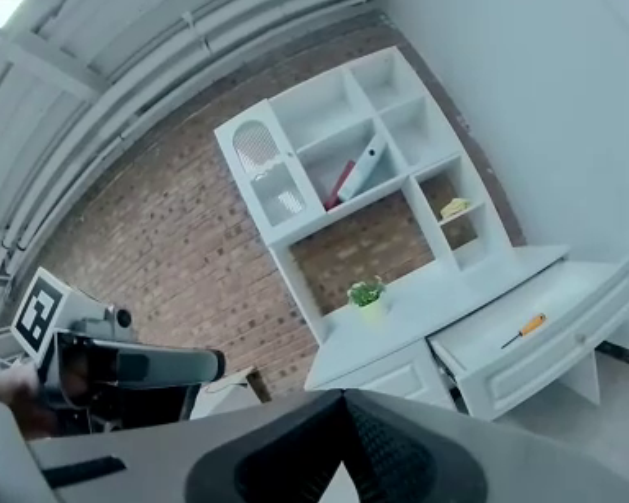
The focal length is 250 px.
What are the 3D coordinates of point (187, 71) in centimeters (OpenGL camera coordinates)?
(-81.3, 112.5, -131.0)

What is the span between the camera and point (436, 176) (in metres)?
1.278

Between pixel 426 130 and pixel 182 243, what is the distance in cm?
159.8

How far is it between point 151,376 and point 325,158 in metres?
1.266

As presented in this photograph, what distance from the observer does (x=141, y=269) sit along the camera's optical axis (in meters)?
1.595

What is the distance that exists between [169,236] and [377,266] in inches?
53.00

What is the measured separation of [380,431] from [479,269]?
1.073 meters

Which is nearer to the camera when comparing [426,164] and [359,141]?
[426,164]

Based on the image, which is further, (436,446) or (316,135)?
(316,135)

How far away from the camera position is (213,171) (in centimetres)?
151.7

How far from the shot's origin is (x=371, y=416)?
0.269 ft

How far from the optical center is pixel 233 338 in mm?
1471

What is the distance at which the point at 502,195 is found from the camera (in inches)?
48.63

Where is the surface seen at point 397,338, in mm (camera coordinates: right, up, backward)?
(259, -275, -721)

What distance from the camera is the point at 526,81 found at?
0.682 metres

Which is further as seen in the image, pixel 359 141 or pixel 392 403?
pixel 359 141

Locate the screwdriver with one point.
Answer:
(529, 326)

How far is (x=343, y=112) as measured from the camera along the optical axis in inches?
51.45
